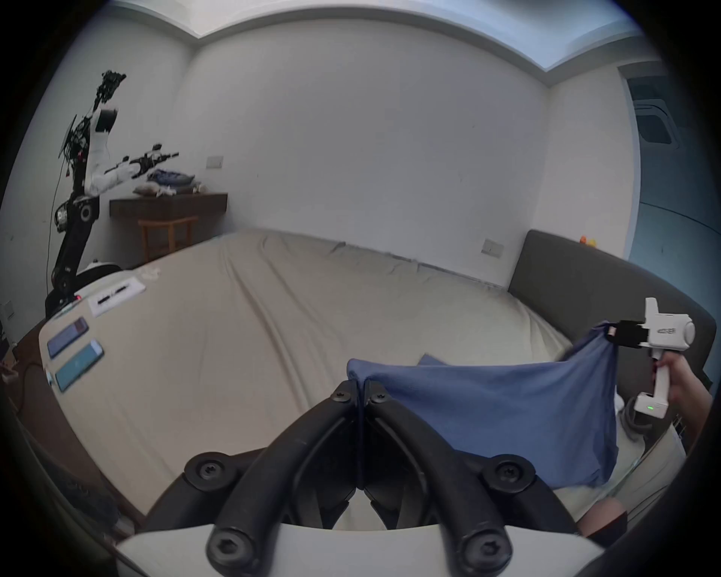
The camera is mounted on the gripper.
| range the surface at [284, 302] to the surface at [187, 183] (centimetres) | 139 |
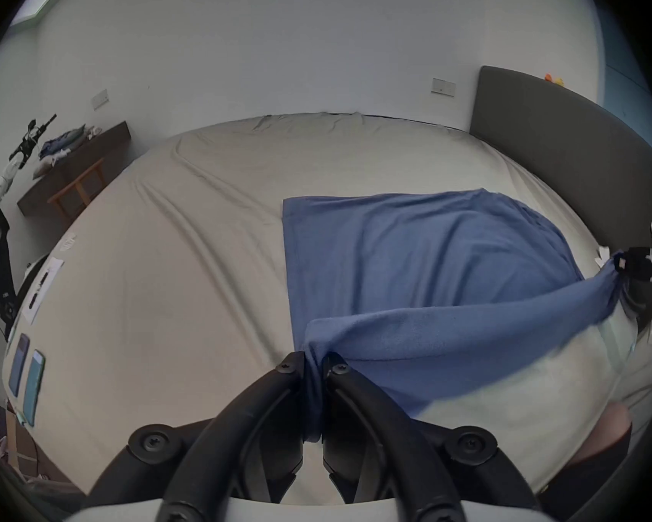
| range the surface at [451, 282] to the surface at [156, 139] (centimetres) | 164 |
